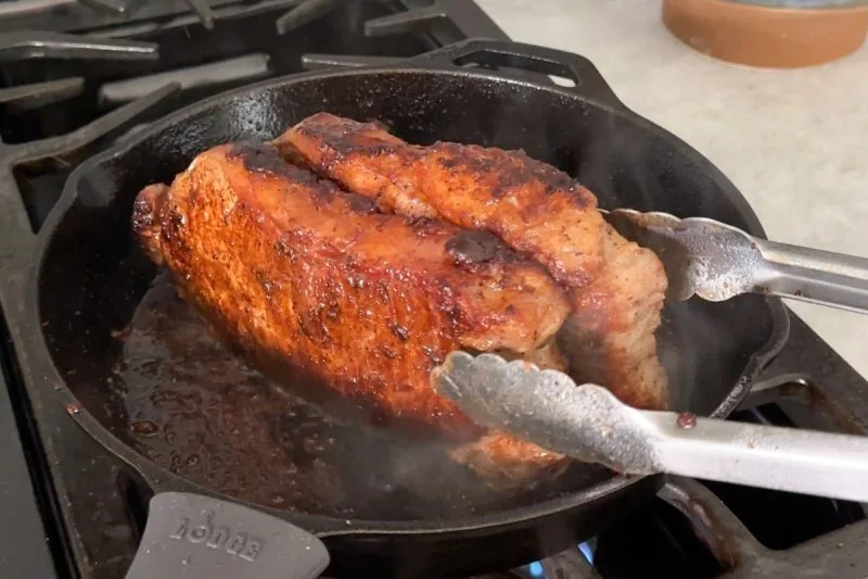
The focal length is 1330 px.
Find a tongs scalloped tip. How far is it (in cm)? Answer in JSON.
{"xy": [547, 410], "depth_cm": 48.7}
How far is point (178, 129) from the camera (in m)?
0.667
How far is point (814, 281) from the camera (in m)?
0.540
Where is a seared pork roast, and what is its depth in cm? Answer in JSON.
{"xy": [406, 275], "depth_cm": 55.4}
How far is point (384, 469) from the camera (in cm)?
59.5
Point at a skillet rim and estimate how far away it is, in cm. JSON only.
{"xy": [334, 523], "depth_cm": 47.6}
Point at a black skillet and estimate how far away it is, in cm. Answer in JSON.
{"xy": [297, 442], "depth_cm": 60.6}
